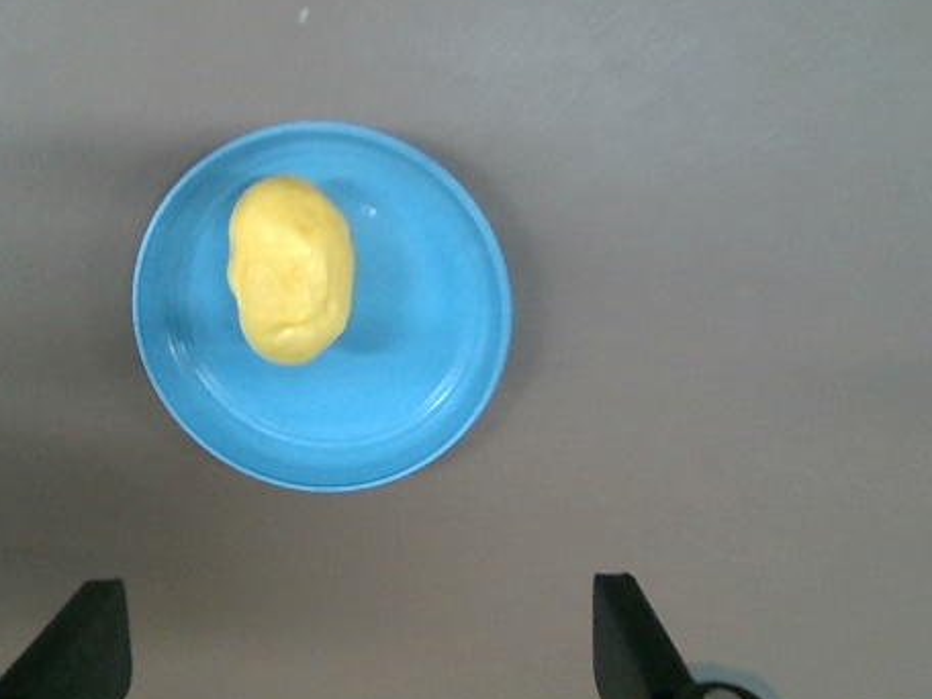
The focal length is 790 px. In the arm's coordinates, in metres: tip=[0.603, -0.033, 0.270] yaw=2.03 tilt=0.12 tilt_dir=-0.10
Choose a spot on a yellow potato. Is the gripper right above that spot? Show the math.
Yellow potato: at (289, 238)
Spot straight below the gripper: (421, 304)
Gap right in the picture ≈ -0.060 m
Gap up in the picture ≈ 0.043 m
Picture right, in the arm's axes = (cos(yaw), sin(yaw)) = (cos(2.03), sin(2.03)) = (-0.443, 0.896)
Picture up, in the arm's axes = (-sin(yaw), cos(yaw)) = (-0.896, -0.443)
Move = gap right * picture right + gap up * picture up = -0.060 * (-0.443, 0.896) + 0.043 * (-0.896, -0.443) = (-0.012, -0.073) m
New position = tip + move = (0.603, -0.033) + (-0.012, -0.073) = (0.591, -0.106) m
Distance to move = sqrt((-0.012)^2 + (-0.073)^2) = 0.074 m
Lined up (within 0.02 m)? 0.074 >= 0.02, so no
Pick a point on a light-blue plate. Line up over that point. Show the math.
Light-blue plate: at (348, 422)
Spot straight below the gripper: (421, 304)
Gap right in the picture ≈ -0.041 m
Gap up in the picture ≈ -0.067 m
Picture right, in the arm's axes = (cos(yaw), sin(yaw)) = (cos(2.03), sin(2.03)) = (-0.443, 0.896)
Picture up, in the arm's axes = (-sin(yaw), cos(yaw)) = (-0.896, -0.443)
Move = gap right * picture right + gap up * picture up = -0.041 * (-0.443, 0.896) + (-0.067) * (-0.896, -0.443) = (0.078, -0.007) m
New position = tip + move = (0.603, -0.033) + (0.078, -0.007) = (0.681, -0.040) m
Distance to move = sqrt(0.078^2 + (-0.007)^2) = 0.078 m
Lined up before the move (within 0.02 m)? 0.078 >= 0.02, so no
